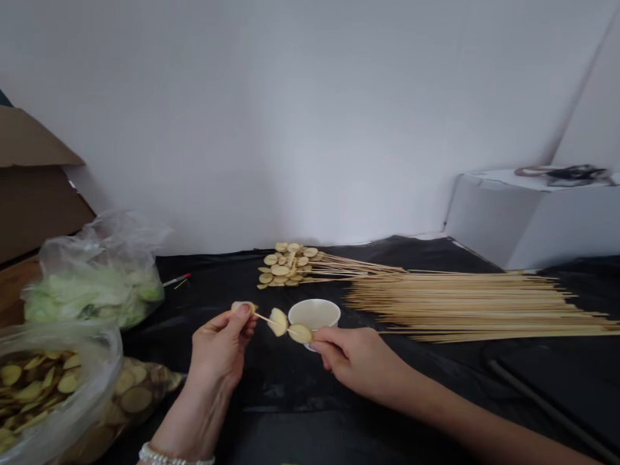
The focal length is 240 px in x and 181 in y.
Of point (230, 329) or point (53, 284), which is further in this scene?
point (53, 284)

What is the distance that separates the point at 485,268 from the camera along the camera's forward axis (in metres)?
0.55

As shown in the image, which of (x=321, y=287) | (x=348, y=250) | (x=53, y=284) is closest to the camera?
(x=53, y=284)

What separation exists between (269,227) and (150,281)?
346mm

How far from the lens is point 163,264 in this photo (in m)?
0.67

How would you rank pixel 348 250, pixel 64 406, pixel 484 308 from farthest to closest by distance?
pixel 348 250 → pixel 484 308 → pixel 64 406

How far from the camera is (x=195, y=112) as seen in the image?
61.0 cm

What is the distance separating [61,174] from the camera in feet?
1.64

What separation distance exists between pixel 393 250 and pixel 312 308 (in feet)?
1.27

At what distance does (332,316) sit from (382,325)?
0.385ft

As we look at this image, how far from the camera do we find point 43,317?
30.2cm

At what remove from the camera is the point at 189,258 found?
26.91 inches

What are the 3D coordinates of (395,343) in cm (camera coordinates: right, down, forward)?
(12.8, 22.2, 35.3)

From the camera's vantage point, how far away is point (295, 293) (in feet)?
1.63

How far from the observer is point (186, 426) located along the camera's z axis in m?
0.19

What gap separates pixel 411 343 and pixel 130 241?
1.727 ft

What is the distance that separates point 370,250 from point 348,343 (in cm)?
45.5

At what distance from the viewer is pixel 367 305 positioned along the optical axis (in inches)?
17.11

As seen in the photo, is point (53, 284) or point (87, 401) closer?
point (87, 401)

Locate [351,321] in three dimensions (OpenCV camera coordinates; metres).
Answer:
(0.070, 0.203, 0.398)

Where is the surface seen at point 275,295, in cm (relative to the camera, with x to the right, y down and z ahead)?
(-7.5, 18.0, 49.2)

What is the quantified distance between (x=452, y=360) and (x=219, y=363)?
11.84 inches

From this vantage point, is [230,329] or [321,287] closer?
[230,329]
